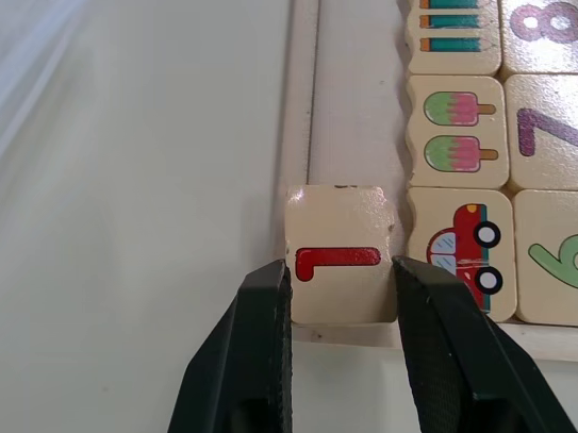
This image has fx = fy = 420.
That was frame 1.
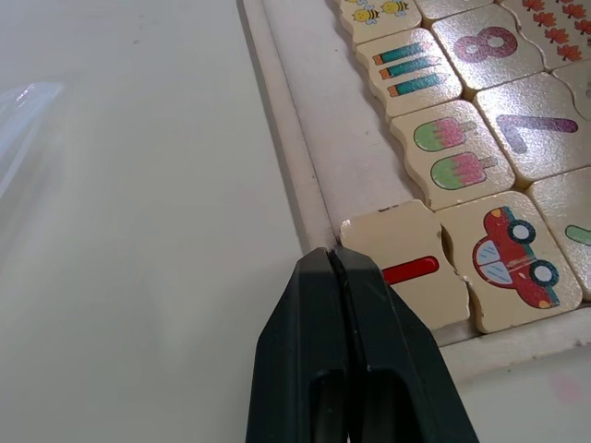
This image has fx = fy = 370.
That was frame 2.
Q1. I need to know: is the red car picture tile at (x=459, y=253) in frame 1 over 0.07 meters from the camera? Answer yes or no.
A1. yes

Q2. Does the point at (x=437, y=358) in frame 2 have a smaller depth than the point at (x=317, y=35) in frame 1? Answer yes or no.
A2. yes

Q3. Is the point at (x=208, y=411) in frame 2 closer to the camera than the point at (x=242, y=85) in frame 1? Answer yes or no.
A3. yes

